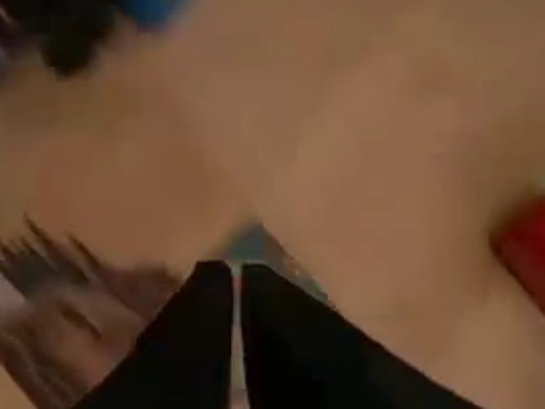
depth at the spot at <395, 303> - 36.0 centimetres
spatial distance the spot at <497, 301> to the spot at <352, 115> - 12.4 centimetres
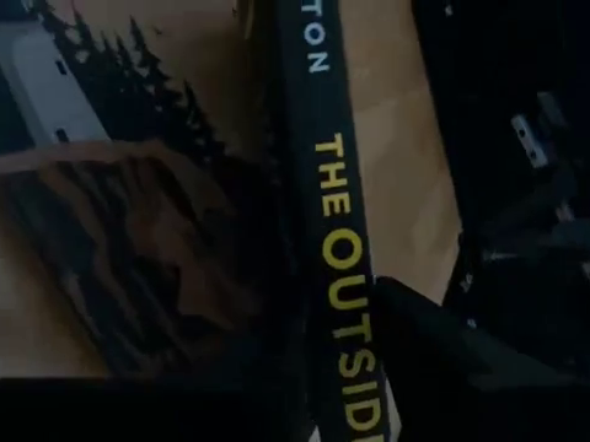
depth at the spot at <443, 274> - 50.0 centimetres
spatial distance the spot at <443, 274> to the spot at <454, 269> - 6.5 centimetres
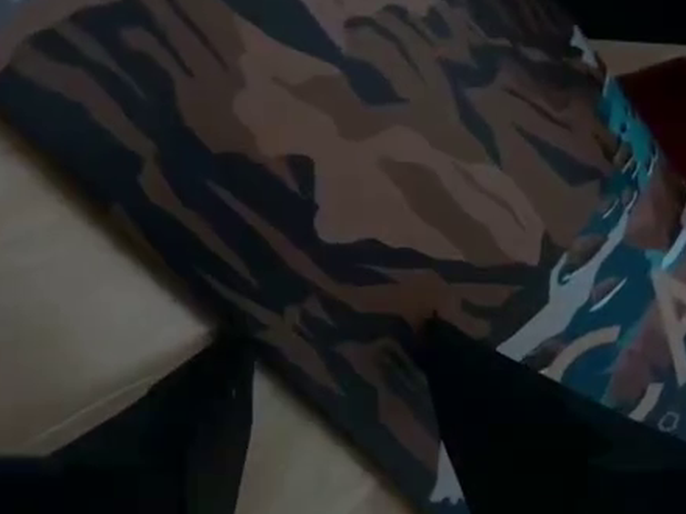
depth at the spot at <410, 192> - 11.0 centimetres
spatial distance the spot at <331, 13> to the spot at <113, 466> - 9.5 centimetres
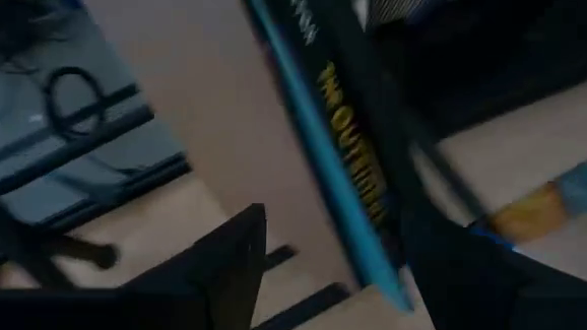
depth at the spot at <533, 174> - 19.4 centimetres
spatial distance the spot at <525, 203> to the spot at <193, 251> - 31.2 centimetres
